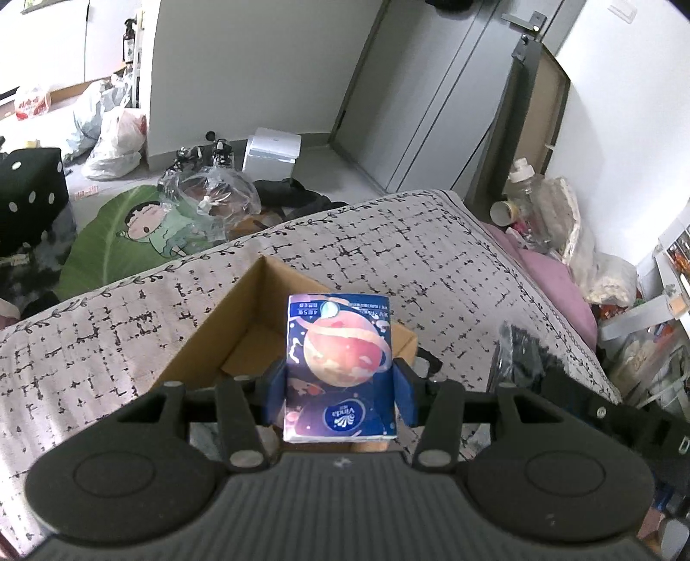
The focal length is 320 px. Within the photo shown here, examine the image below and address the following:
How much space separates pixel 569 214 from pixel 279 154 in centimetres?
97.9

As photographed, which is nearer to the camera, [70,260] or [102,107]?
[70,260]

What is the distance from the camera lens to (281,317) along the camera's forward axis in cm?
30.8

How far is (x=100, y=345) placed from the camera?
24.6 cm

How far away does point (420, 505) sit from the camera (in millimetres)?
46

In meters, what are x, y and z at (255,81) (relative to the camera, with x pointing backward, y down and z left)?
(-1.039, -0.809, 0.336)

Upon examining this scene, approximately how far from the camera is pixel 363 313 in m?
0.151

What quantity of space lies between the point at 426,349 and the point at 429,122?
105.0 centimetres

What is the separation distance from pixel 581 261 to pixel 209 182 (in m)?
1.092

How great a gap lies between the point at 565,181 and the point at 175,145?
129.3 cm

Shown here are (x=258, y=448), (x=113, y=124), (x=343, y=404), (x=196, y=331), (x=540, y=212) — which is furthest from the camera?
(x=113, y=124)

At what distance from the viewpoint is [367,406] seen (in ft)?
0.426

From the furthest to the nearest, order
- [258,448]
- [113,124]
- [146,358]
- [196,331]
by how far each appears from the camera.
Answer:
[113,124]
[146,358]
[196,331]
[258,448]

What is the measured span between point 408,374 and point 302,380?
0.046m

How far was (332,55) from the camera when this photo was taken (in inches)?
43.99

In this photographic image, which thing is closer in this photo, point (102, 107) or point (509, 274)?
point (509, 274)

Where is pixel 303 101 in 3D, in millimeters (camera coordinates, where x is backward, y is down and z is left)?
(-1254, -829, 166)

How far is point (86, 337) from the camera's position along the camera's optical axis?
0.243 m

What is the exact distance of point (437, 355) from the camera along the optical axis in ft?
1.232

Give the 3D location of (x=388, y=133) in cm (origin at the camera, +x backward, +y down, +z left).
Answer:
(-126.7, -66.9, -20.8)

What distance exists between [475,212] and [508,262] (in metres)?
0.197

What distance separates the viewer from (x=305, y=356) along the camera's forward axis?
138 millimetres

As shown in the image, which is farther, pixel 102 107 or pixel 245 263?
pixel 102 107
